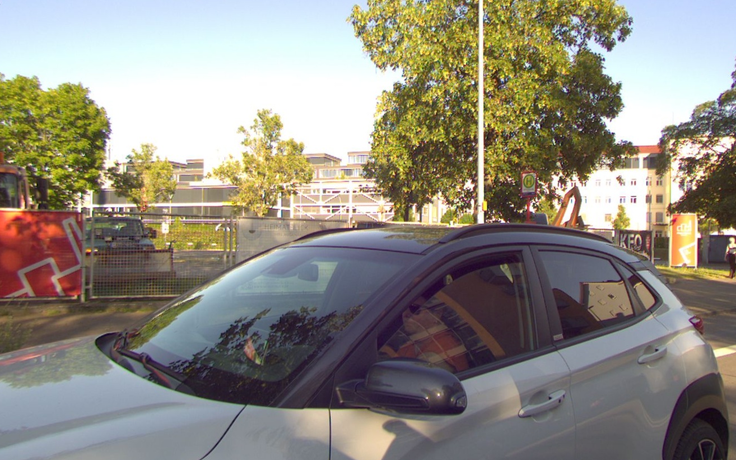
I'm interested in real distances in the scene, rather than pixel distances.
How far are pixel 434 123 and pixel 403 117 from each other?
139cm

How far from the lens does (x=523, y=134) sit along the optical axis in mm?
15010

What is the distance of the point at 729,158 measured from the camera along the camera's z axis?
3967 centimetres

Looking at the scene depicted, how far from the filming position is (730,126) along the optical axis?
36.9 m

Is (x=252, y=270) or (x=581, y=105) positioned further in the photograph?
(x=581, y=105)

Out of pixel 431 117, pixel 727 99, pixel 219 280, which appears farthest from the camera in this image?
pixel 727 99

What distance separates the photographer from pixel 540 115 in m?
15.6

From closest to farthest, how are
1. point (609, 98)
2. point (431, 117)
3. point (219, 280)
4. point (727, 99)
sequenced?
point (219, 280) → point (609, 98) → point (431, 117) → point (727, 99)

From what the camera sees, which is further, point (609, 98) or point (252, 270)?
point (609, 98)

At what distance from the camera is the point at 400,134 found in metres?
17.0

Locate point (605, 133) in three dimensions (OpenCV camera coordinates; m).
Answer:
(7.02, -2.74, 16.66)

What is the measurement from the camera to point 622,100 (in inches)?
605

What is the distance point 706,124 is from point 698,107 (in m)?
1.34

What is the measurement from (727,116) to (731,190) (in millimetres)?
6160

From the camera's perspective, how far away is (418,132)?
15.9m

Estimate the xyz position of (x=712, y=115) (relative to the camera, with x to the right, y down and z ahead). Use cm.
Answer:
(2398, -766, 3951)

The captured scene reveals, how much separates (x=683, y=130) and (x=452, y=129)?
3272cm

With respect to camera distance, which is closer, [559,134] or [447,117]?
[447,117]

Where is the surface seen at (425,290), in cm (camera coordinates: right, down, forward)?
(38, 39, 368)

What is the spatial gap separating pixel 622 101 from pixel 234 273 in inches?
600

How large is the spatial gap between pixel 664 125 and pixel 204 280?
146 feet

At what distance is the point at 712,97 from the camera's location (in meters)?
39.6

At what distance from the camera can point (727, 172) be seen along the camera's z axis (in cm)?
3802
